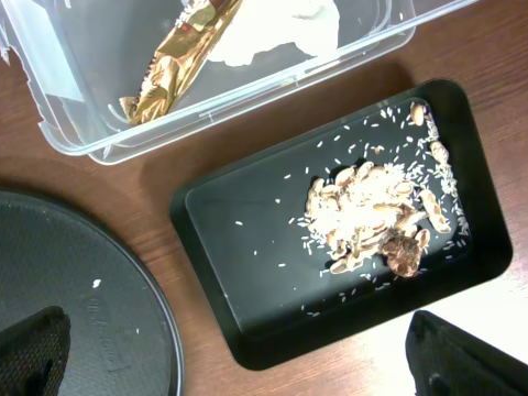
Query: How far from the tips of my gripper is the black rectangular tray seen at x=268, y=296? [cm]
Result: 27.1cm in a straight line.
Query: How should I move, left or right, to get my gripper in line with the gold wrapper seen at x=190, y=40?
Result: Should be left.
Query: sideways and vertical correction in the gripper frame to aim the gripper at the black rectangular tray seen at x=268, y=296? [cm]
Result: The gripper should go 3.2cm right and 16.7cm down.
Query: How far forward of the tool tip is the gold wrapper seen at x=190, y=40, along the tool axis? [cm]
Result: The gold wrapper seen at x=190, y=40 is 23.3cm ahead.
